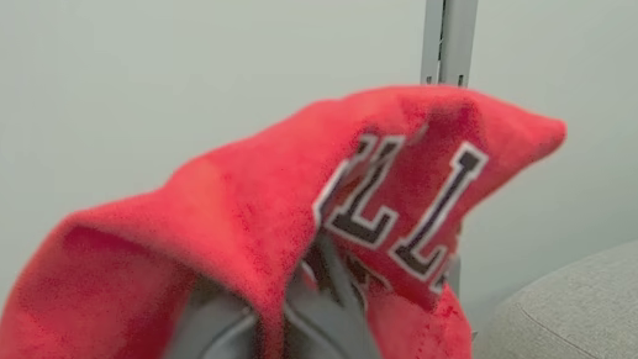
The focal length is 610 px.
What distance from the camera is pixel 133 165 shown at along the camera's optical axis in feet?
1.99

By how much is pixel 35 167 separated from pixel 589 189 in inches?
33.75

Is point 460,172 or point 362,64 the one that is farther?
point 362,64

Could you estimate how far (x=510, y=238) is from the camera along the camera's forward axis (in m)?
0.97

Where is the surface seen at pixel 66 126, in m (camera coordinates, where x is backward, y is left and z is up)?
(-0.558, 0.242, 0.052)

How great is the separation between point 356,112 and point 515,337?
54.1 centimetres

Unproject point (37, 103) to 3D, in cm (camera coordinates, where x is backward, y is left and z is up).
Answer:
(-53.8, 26.1, 7.2)

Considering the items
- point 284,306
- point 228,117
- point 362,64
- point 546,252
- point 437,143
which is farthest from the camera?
point 546,252

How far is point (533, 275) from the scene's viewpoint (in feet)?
3.38

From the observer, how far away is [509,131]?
10.1 cm

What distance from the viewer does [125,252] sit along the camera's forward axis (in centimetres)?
8.7

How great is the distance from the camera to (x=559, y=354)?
540 mm

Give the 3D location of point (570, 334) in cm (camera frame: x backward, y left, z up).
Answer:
(-54.6, -21.7, -13.5)

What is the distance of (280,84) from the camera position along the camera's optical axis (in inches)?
26.50

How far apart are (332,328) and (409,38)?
0.71m

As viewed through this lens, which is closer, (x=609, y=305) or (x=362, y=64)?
(x=609, y=305)

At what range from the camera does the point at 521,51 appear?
0.86 m

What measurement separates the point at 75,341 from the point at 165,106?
54.2cm

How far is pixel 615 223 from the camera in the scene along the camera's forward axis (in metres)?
1.11

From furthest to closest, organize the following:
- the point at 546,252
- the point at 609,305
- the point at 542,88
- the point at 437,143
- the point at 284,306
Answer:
the point at 546,252 → the point at 542,88 → the point at 609,305 → the point at 437,143 → the point at 284,306

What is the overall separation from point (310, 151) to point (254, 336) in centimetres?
2.7

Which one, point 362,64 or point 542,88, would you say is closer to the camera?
point 362,64

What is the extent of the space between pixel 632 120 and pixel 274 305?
43.23 inches
